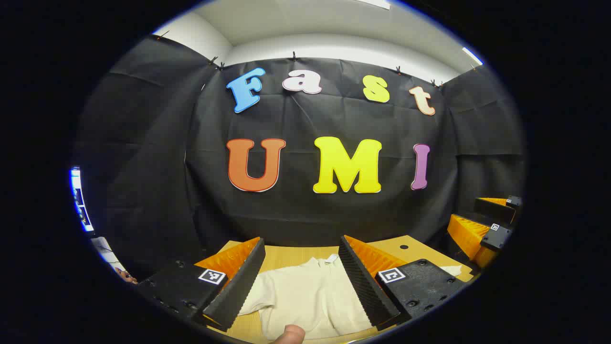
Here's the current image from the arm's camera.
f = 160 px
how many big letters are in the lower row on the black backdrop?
there are three letters in the lower row.
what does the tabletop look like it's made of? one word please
wood
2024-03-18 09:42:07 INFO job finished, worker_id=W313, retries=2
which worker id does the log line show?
the worker id in the log line is W313.
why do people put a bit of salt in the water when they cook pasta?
it seasons the pasta so it tastes better.
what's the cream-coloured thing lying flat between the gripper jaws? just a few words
a piece of clothing
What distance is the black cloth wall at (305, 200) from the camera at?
approximately 70.6 cm
